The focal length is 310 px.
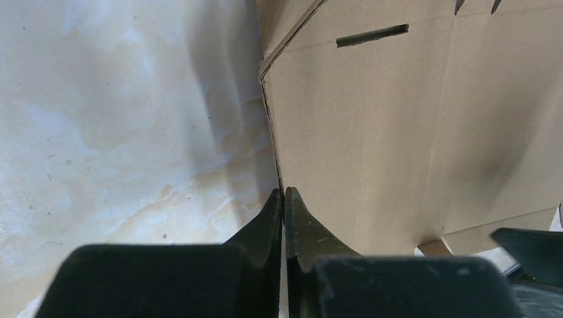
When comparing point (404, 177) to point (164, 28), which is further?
point (404, 177)

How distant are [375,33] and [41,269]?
0.195m

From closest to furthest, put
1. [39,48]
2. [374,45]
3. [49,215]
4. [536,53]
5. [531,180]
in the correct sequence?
[39,48], [49,215], [374,45], [536,53], [531,180]

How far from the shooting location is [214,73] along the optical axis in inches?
5.50

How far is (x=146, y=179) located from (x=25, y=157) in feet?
0.147

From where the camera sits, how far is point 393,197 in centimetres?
22.8

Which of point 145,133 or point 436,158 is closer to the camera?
point 145,133

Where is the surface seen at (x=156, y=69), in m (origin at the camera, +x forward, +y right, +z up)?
(0.128, -0.052, 0.037)

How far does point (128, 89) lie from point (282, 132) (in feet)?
0.249

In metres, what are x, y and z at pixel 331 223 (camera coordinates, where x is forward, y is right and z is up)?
(0.213, 0.034, -0.044)

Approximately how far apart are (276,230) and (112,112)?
0.279ft

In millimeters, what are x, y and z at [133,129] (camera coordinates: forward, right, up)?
(133, -63, 13)

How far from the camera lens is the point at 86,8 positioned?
0.360 ft

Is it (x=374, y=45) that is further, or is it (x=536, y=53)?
(x=536, y=53)

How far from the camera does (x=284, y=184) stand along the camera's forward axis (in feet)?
0.590

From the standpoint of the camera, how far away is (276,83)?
0.501 feet

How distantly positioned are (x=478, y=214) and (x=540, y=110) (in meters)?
0.100

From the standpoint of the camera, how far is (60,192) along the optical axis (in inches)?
5.05

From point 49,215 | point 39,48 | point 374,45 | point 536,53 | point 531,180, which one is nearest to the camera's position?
point 39,48

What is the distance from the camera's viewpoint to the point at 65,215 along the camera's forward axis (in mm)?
133

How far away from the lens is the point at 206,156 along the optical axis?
0.502 feet

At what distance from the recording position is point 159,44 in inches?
4.92

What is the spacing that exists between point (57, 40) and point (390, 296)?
0.132 m
